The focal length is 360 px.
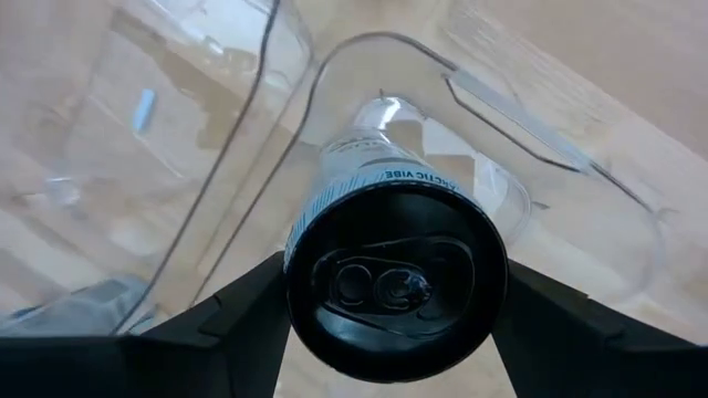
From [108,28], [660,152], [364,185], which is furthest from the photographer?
[108,28]

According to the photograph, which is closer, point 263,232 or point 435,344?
point 435,344

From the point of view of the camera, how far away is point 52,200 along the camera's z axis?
303 millimetres

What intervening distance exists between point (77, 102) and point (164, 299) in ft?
0.577

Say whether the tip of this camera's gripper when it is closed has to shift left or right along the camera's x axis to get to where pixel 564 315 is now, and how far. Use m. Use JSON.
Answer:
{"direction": "right", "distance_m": 0.029}

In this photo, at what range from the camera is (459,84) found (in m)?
0.247

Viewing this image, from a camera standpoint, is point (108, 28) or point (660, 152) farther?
point (108, 28)

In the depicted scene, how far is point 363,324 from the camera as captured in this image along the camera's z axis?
91 mm

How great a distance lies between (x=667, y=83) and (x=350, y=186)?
10.28 inches

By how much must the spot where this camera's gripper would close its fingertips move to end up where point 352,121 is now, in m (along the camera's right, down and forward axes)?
(-0.013, -0.077, 0.151)

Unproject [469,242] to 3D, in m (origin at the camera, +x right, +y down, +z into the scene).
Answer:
(0.027, 0.010, 0.085)

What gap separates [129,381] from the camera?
3.8 centimetres

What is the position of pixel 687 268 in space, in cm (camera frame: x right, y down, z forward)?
(23.4, 4.7, 24.9)

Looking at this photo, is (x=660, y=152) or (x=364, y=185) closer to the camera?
(x=364, y=185)

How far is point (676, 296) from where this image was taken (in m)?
0.253

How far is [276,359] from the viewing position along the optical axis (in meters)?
0.084

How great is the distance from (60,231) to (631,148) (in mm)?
454

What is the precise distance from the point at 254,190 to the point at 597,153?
249 millimetres

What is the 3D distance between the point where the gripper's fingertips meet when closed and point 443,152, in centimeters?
16.5

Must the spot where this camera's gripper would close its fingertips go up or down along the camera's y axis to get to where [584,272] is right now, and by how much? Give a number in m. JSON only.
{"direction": "down", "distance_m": 0.033}

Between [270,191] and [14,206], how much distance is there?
9.22 inches

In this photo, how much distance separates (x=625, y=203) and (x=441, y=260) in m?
0.233

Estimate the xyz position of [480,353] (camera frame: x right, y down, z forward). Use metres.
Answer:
(0.099, 0.120, 0.280)

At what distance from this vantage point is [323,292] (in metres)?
0.089

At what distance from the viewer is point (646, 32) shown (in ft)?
0.744

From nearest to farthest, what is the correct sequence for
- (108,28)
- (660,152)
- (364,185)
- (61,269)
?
(364,185) → (660,152) → (108,28) → (61,269)

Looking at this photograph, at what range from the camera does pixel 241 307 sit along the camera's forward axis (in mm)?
68
